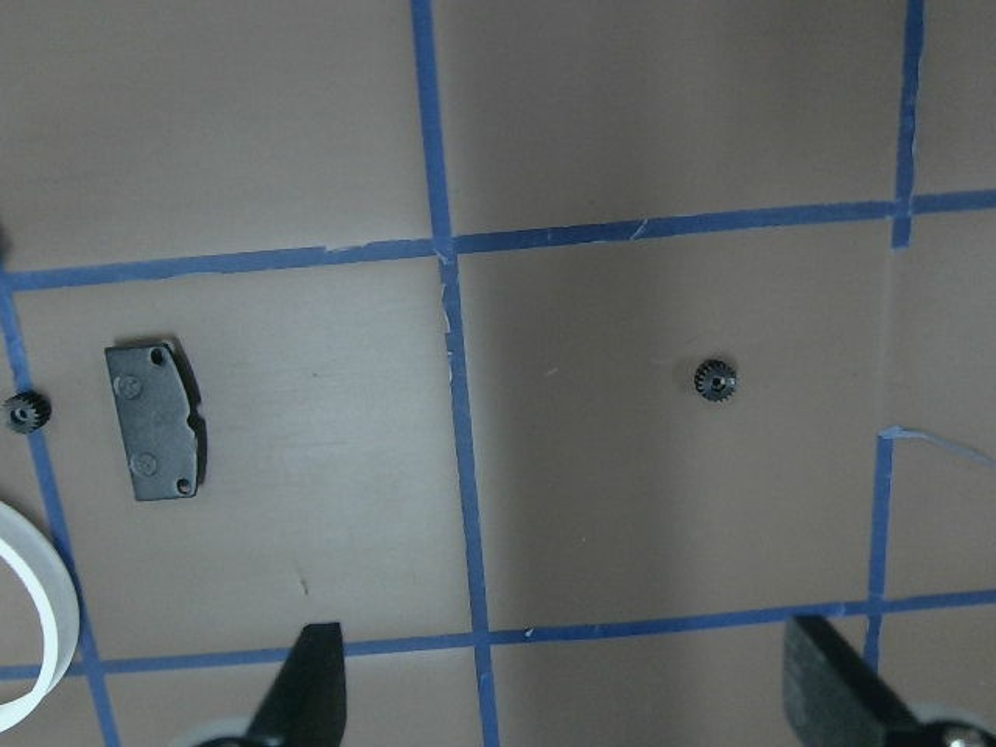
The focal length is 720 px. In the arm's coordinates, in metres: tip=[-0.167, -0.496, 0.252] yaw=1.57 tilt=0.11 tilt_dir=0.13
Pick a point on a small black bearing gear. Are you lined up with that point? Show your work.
Small black bearing gear: at (25, 411)
Where the gripper would land: (520, 380)
Offset right in the picture: about -0.273 m
Offset up in the picture: about -0.009 m
Picture right, in the arm's axes = (cos(yaw), sin(yaw)) = (cos(1.57), sin(1.57)) = (0.001, 1.000)
Picture up, in the arm's axes = (-sin(yaw), cos(yaw)) = (-1.000, 0.001)
Move = offset right * picture right + offset up * picture up = -0.273 * (0.001, 1.000) + (-0.009) * (-1.000, 0.001) = (0.009, -0.273) m
Target = tip + move = (-0.167, -0.496) + (0.009, -0.273) = (-0.158, -0.769) m
Distance to move = sqrt(0.009^2 + (-0.273)^2) = 0.273 m
Lined up (within 0.02 m)? 0.273 >= 0.02, so no
